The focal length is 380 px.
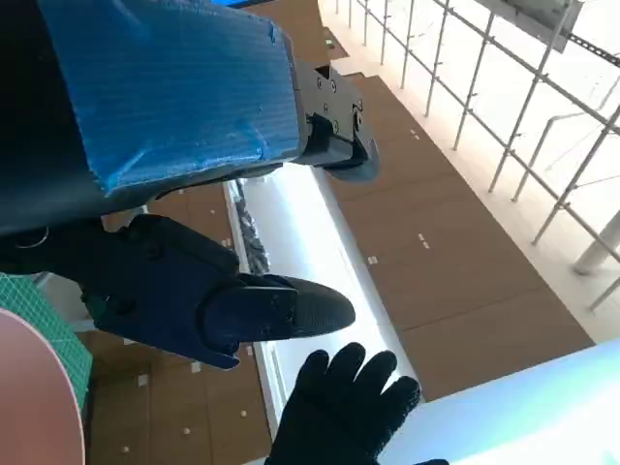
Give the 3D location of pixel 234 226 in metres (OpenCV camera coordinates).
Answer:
(-0.495, -0.058, 2.548)

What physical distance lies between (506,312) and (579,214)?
107.4 centimetres

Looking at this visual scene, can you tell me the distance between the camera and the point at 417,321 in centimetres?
195.6

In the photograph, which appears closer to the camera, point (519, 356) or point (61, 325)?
point (61, 325)

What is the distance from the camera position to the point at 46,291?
92.6cm

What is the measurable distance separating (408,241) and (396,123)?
1.21 meters

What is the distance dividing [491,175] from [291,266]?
1731mm

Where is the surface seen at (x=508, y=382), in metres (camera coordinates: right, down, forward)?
(0.532, 0.393, 1.005)

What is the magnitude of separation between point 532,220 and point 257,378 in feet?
7.09

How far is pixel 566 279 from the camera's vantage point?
2365 millimetres

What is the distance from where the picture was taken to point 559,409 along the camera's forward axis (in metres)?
0.95

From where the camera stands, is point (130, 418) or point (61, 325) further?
point (130, 418)

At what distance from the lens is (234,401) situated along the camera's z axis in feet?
5.89

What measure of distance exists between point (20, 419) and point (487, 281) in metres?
2.13

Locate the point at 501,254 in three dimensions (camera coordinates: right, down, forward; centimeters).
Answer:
(110.1, 11.1, 216.3)

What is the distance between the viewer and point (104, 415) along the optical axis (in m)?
1.79

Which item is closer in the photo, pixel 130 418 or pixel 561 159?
pixel 130 418

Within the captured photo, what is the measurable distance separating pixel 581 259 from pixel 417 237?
1.07m

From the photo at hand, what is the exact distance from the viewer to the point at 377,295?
2.12 m

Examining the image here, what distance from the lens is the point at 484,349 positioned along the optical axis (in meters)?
1.82

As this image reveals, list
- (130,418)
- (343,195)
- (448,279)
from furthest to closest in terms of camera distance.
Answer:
(343,195) > (448,279) > (130,418)

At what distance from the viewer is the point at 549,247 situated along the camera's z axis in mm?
2521

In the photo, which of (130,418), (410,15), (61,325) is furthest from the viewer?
(410,15)
